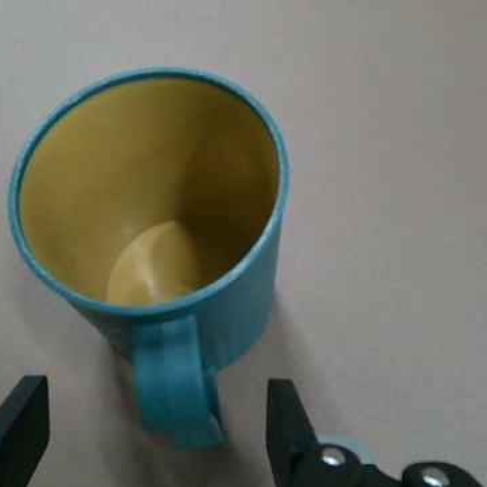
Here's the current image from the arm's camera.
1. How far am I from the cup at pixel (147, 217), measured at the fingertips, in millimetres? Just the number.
97
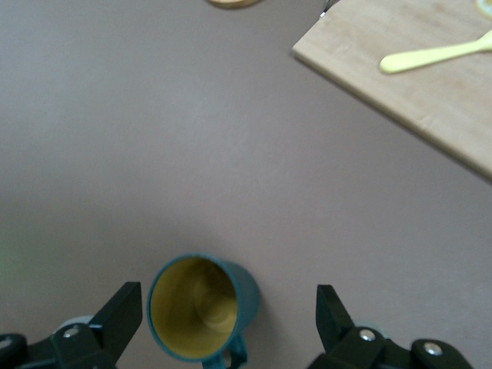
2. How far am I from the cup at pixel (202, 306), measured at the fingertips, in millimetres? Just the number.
186
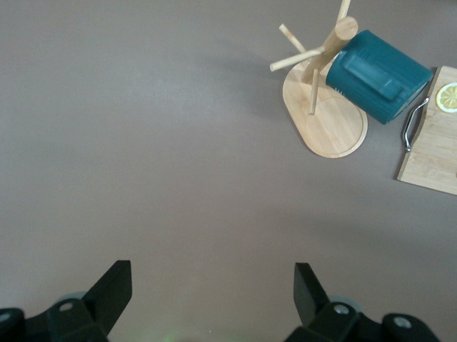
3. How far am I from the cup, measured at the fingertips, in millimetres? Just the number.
296
